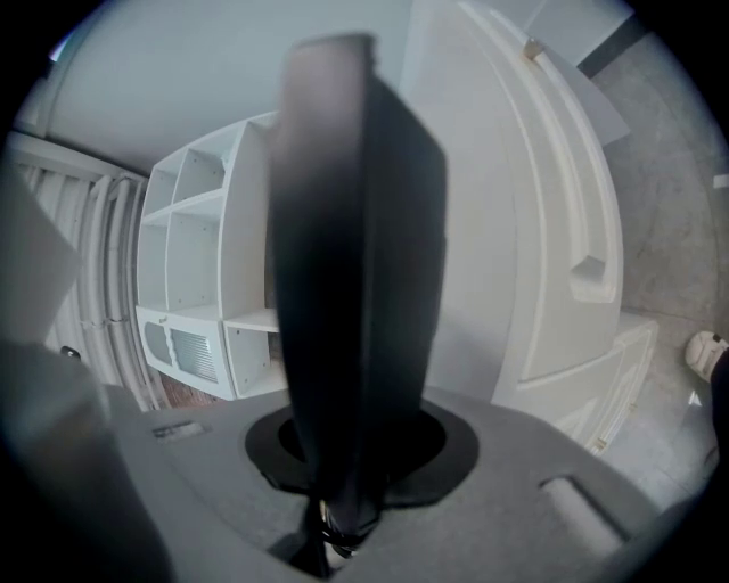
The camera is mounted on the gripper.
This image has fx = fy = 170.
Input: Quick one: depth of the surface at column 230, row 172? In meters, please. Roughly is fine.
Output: The surface at column 230, row 172 sits about 0.40 meters away.
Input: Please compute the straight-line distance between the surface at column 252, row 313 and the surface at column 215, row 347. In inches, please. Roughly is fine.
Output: It comes to 7 inches.
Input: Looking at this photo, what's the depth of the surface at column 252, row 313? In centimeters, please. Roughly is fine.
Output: About 56 centimeters from the camera.
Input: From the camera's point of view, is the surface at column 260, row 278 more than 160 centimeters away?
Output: no
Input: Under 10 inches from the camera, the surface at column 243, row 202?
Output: no
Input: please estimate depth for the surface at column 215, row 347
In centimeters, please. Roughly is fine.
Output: Estimated at 43 centimeters.
